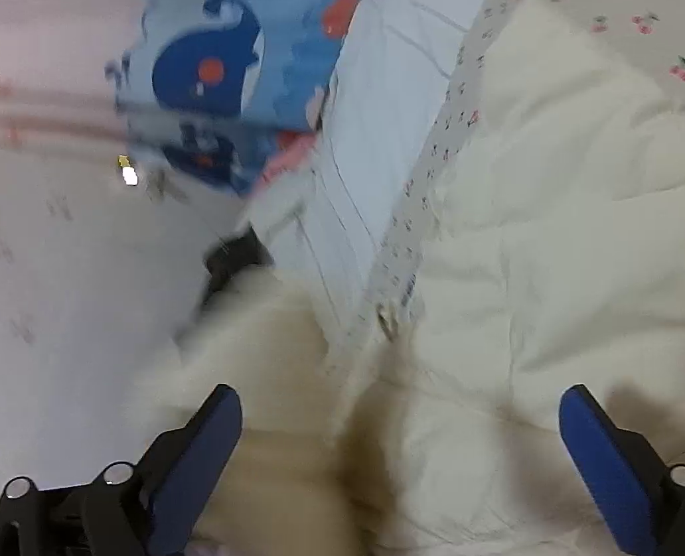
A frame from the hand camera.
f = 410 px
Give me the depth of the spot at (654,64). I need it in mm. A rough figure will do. 158 millimeters
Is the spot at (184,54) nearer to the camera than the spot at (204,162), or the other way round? The spot at (184,54)
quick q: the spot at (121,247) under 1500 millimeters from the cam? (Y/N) Y
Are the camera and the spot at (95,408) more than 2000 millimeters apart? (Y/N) N
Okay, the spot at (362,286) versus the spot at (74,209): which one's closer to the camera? The spot at (362,286)
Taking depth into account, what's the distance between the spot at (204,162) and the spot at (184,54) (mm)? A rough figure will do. 268 millimeters
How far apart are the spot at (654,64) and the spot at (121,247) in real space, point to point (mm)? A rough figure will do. 1352 millimeters
